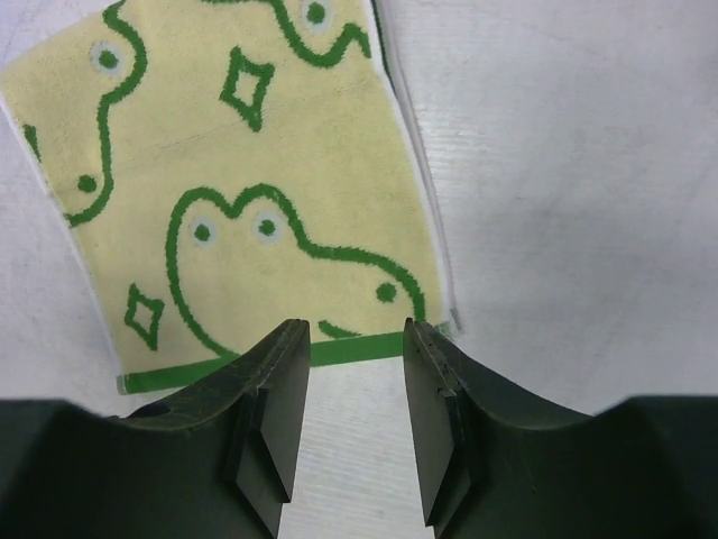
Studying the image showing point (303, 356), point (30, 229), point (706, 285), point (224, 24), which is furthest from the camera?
point (30, 229)

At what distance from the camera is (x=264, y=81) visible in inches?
10.13

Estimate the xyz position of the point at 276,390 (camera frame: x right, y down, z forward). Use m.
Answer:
(-0.016, 0.024, 0.088)

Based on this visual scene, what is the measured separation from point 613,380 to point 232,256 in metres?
0.231

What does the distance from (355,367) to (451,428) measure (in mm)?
205

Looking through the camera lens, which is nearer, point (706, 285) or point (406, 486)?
point (706, 285)

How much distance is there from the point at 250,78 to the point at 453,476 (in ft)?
0.824

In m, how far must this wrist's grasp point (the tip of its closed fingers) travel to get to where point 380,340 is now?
0.118

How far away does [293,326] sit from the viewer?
13.3 cm

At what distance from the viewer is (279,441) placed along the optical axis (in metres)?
0.090

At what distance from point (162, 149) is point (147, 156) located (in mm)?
12

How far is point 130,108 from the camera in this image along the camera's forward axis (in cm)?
28.5

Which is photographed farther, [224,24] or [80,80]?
[80,80]

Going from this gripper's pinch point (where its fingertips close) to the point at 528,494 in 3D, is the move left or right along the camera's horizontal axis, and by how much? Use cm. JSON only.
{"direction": "right", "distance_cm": 2.2}

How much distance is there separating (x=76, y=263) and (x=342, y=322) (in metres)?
0.203

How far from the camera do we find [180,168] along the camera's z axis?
0.282 meters

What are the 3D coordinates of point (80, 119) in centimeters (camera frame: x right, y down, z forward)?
(-18.8, -10.1, 29.6)

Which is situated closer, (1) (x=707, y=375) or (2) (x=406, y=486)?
(1) (x=707, y=375)

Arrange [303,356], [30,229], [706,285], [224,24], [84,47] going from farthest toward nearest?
[30,229]
[84,47]
[224,24]
[706,285]
[303,356]

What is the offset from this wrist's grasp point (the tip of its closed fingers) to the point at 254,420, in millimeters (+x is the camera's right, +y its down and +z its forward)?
(-14, 6, -79)

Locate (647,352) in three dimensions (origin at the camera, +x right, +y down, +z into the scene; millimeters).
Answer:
(151, 44, 227)

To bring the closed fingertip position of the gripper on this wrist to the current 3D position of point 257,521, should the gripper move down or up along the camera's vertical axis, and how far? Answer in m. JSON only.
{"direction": "down", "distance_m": 0.024}

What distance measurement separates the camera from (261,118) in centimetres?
26.2

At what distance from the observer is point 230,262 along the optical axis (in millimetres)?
283

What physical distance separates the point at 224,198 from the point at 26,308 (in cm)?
19.7

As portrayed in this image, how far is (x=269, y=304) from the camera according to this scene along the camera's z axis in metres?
0.280

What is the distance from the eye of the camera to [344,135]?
0.251 meters
